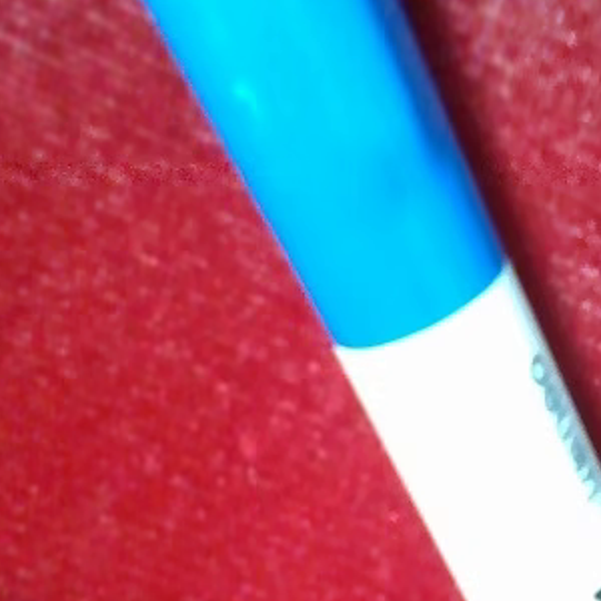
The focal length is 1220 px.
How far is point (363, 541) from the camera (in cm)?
11.8
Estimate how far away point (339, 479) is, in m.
0.114
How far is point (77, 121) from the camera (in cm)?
9.8
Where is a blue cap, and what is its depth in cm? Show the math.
Position in the image: (315, 93)
Edges: (245, 182), (431, 84)
Apparent size = sqrt((431 - 245)^2 + (182 - 84)^2) = 210 px
Real size: about 1.5 cm
Depth = focal length * real size / apparent size = 1220 * 1.5 / 210 = 8.7 cm
